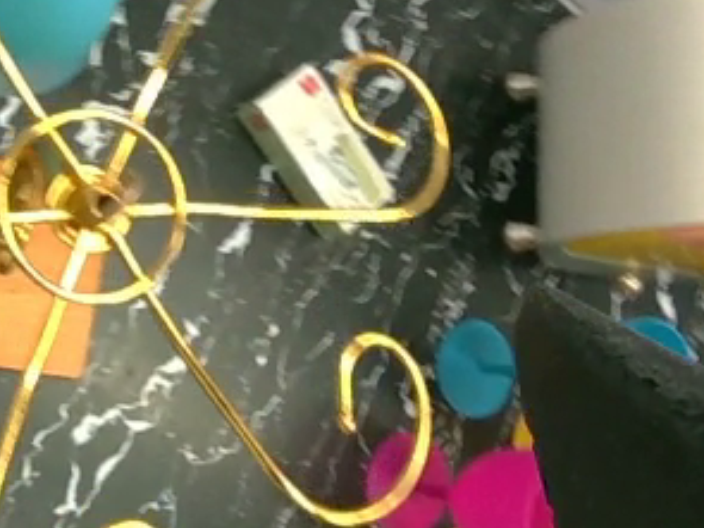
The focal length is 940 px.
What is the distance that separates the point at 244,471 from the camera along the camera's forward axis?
638mm

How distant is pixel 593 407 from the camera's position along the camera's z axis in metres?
0.12

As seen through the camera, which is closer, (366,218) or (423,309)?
(366,218)

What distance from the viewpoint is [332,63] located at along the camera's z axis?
696 mm

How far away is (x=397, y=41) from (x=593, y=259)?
0.22m

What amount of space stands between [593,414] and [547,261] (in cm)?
66.0

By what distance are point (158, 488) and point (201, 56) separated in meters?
0.29

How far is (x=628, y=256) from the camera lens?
27.06 inches

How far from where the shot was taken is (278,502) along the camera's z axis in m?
0.65

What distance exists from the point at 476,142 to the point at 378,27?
12.5cm

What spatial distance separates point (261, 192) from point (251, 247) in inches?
1.56

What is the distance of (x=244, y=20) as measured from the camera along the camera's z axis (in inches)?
25.84

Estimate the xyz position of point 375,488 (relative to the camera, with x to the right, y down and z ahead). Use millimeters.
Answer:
(15, 159, 692)

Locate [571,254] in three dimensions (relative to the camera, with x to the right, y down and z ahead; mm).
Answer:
(161, -9, 716)

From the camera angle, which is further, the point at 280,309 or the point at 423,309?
the point at 423,309

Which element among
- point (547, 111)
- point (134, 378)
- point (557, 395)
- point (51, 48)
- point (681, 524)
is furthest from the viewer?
point (547, 111)

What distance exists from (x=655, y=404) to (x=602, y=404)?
14 mm

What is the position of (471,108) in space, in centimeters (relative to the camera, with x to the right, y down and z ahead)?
(9.6, -12.7, 76.9)

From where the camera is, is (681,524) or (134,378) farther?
(134,378)

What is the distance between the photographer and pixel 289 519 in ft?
2.15

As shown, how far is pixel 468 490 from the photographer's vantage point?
1.991 ft

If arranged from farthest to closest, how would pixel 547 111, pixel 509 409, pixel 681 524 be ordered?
pixel 509 409, pixel 547 111, pixel 681 524

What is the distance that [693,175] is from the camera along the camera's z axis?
605mm
